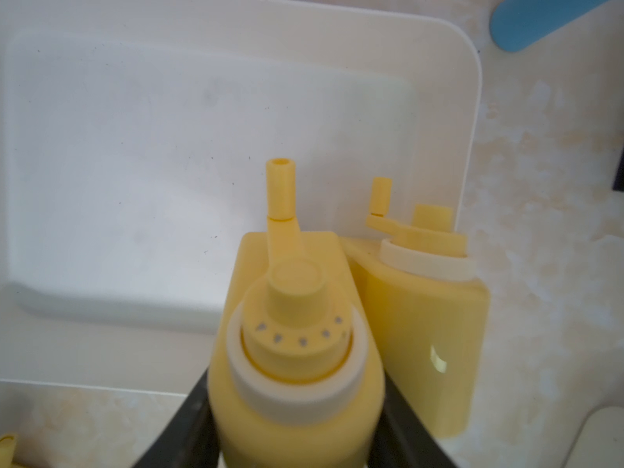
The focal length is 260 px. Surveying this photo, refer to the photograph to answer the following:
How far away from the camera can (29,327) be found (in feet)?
0.519

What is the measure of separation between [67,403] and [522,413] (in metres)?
0.323

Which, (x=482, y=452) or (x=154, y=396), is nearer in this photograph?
(x=154, y=396)

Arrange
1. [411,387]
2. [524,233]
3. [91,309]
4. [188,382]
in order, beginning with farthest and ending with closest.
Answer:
[524,233]
[91,309]
[188,382]
[411,387]

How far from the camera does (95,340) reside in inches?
6.16

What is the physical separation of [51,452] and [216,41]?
0.283m

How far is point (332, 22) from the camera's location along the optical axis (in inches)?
5.16

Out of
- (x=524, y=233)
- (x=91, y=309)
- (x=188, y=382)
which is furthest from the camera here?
(x=524, y=233)

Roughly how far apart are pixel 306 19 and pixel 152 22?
9.3 cm

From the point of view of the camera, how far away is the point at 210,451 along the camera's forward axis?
71mm

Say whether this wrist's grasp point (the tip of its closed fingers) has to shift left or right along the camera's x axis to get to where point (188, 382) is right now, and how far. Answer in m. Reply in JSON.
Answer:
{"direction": "left", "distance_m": 0.063}

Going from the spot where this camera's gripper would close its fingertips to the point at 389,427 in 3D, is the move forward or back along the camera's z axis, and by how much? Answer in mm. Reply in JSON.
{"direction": "back", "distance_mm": 24}

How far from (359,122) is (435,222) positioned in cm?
9.0

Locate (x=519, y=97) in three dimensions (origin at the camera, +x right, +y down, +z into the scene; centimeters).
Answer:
(13.2, -8.2, 17.6)

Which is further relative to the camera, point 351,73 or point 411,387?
point 351,73

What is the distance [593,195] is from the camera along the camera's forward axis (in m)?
0.190

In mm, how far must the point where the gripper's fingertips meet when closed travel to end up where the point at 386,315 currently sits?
39

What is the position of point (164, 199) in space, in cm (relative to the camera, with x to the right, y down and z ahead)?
(-9.5, -2.1, 16.0)

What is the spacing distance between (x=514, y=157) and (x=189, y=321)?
0.237 m

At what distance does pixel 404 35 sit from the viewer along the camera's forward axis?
137 millimetres

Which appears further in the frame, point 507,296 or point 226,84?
point 507,296

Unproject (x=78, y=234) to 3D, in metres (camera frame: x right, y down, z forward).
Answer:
(-0.151, 0.000, 0.157)

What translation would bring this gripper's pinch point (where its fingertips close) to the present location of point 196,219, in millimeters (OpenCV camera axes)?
(-68, -57, 67)

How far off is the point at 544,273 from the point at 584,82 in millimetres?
118

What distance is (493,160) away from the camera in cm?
17.9

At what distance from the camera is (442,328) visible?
9.4 cm

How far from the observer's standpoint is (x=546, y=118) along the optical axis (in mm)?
179
